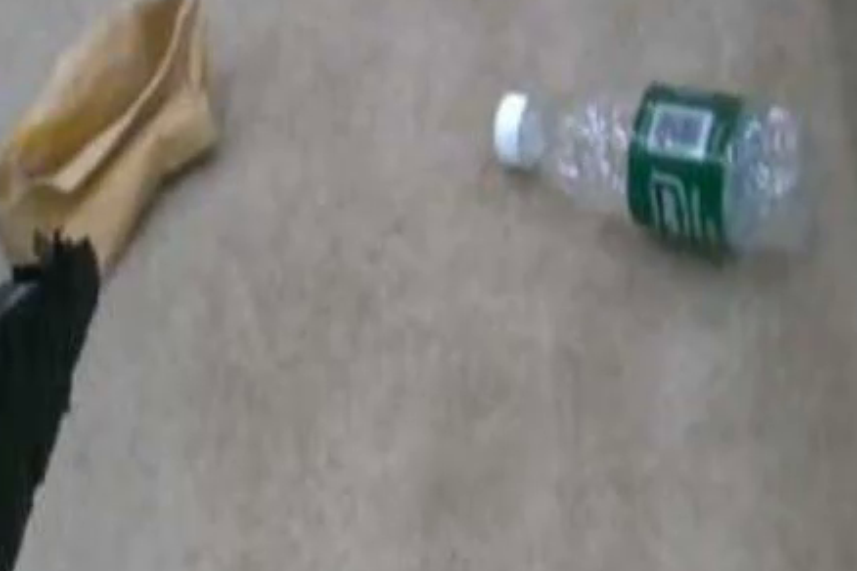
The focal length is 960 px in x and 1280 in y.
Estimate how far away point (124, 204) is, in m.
0.60
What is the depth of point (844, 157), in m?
0.55
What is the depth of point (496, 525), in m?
0.47
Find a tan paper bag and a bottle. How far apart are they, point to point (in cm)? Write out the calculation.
Tan paper bag: at (118, 122), depth ≈ 61.0 cm
Bottle: at (705, 167), depth ≈ 47.9 cm
Gap in the image plane ≈ 33.9 cm
Depth gap = 61.0 - 47.9 = 13.1 cm
Total distance = sqrt(gap in the image plane^2 + depth gap^2) = sqrt(33.9^2 + 13.1^2) = 36.3 cm
